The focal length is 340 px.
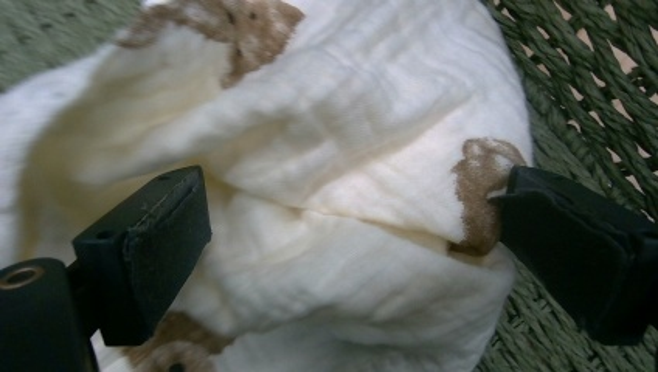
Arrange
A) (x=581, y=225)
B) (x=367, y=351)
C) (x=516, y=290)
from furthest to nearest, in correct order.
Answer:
1. (x=516, y=290)
2. (x=367, y=351)
3. (x=581, y=225)

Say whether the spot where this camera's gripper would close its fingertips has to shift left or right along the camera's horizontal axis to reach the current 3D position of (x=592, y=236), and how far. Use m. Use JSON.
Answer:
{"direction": "right", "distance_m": 0.040}

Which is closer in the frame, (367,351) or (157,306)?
(157,306)

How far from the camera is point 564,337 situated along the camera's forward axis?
0.406 feet

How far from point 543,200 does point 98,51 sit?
163mm

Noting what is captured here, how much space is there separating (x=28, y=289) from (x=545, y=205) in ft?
0.333

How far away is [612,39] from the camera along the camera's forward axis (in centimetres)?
9.5

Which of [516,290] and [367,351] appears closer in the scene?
[367,351]

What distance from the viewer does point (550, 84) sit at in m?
0.123

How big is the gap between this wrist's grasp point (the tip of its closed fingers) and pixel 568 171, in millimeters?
85

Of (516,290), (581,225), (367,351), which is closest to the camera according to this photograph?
(581,225)

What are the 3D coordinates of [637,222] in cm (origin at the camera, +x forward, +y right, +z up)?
(6.2, 5.7, -0.7)

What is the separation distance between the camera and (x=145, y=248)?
0.066 m

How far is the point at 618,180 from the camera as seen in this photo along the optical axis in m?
0.122

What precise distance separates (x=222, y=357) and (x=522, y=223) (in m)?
0.095

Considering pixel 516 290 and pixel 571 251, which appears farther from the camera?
pixel 516 290

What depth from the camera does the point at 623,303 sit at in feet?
0.196

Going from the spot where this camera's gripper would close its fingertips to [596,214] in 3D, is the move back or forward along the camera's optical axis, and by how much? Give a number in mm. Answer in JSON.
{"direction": "back", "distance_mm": 46}

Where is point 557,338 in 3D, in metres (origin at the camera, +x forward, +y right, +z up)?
(0.124, 0.085, -0.057)

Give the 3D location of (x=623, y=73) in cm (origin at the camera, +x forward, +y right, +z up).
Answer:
(9.8, 8.6, 3.3)

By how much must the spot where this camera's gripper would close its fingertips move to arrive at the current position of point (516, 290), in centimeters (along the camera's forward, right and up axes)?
(1.4, 6.0, -3.7)

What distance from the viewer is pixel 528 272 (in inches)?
4.97

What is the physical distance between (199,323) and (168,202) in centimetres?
4.6

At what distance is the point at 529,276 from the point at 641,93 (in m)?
0.069

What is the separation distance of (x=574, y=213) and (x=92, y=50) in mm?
171

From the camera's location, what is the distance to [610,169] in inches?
4.83

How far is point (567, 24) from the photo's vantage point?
0.104 metres
